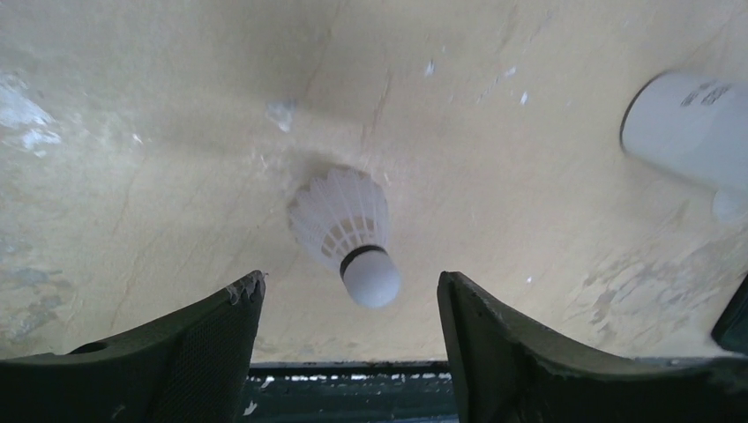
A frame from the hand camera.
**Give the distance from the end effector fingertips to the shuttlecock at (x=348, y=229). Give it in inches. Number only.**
2.0

